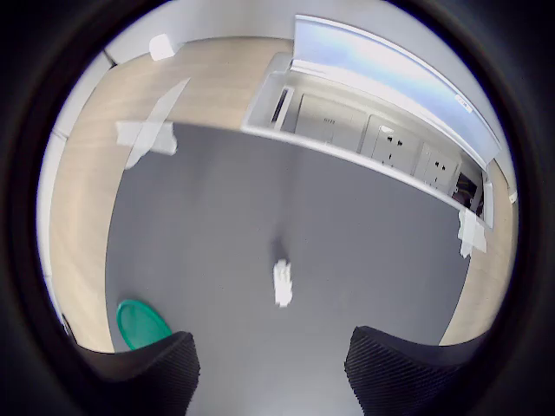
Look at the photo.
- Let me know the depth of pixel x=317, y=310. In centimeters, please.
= 17.8
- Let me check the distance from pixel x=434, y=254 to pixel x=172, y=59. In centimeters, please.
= 38.5
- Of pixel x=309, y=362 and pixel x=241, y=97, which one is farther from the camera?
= pixel x=241, y=97
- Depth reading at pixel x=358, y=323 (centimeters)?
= 17.5
